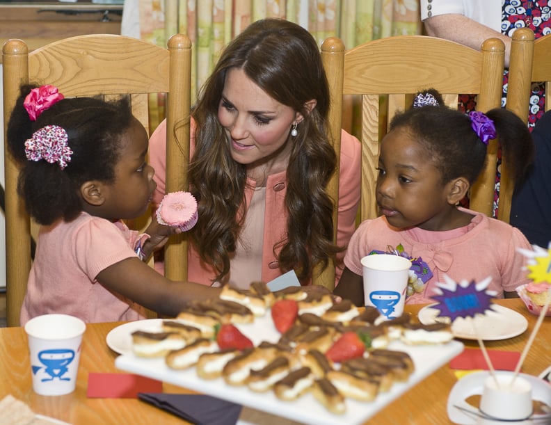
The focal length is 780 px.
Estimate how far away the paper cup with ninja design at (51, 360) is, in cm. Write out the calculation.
Endpoints: (55, 314), (55, 396)
Actual span ≈ 11.7 cm
Apparent span = 396 - 314 = 82 px
Distance = focal length * actual span / apparent span = 780 * 11.7 / 82 = 111.3 cm
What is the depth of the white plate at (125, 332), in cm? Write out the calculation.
Endpoints: (114, 351), (161, 318)
Actual span ≈ 9.6 cm
Apparent span = sqrt((161 - 114)^2 + (351 - 318)^2) = 57 px
Distance = focal length * actual span / apparent span = 780 * 9.6 / 57 = 131.4 cm
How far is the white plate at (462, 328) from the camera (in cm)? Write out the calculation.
Endpoints: (419, 320), (527, 321)
Actual span ≈ 19.4 cm
Apparent span = sqrt((527 - 419)^2 + (321 - 320)^2) = 108 px
Distance = focal length * actual span / apparent span = 780 * 19.4 / 108 = 140.1 cm
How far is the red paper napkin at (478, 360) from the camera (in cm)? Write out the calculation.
Endpoints: (452, 359), (518, 359)
Actual span ≈ 10.8 cm
Apparent span = 518 - 452 = 66 px
Distance = focal length * actual span / apparent span = 780 * 10.8 / 66 = 127.6 cm
